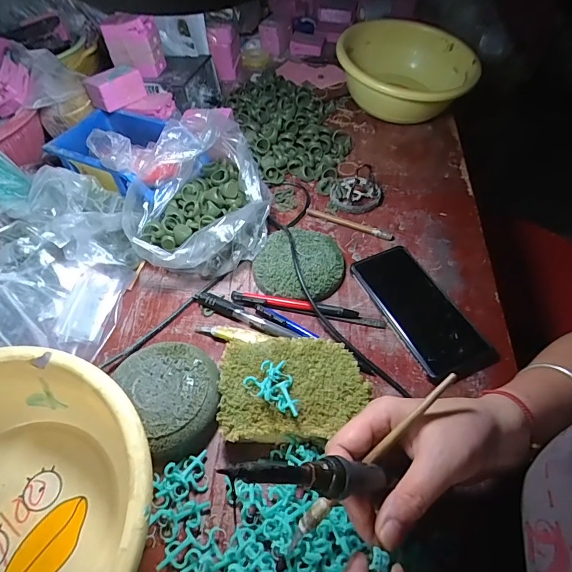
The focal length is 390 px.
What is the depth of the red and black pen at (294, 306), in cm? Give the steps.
Opposite edges: (230, 296), (358, 313)
Real span across the line of sight ≈ 14.3 cm
Apparent span = √((358 − 230)² + (313 − 296)²) = 129 px
Depth = focal length × real span / apparent span = 390 × 14.3 / 129 = 43.2 cm
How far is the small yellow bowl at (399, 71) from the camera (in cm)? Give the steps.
Opposite edges: (338, 62), (480, 62)
Real span across the line of sight ≈ 23.7 cm
Apparent span = 480 − 338 = 142 px
Depth = focal length × real span / apparent span = 390 × 23.7 / 142 = 65.1 cm
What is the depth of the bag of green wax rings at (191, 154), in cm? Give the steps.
Opposite edges: (202, 109), (203, 277)
Real span across the line of sight ≈ 20.6 cm
Apparent span = √((203 − 202)² + (277 − 109)²) = 168 px
Depth = focal length × real span / apparent span = 390 × 20.6 / 168 = 47.8 cm
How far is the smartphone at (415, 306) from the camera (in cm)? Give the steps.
Opposite edges: (365, 257), (471, 375)
Real span across the line of sight ≈ 17.3 cm
Apparent span = √((471 − 365)² + (375 − 257)²) = 159 px
Depth = focal length × real span / apparent span = 390 × 17.3 / 159 = 42.4 cm
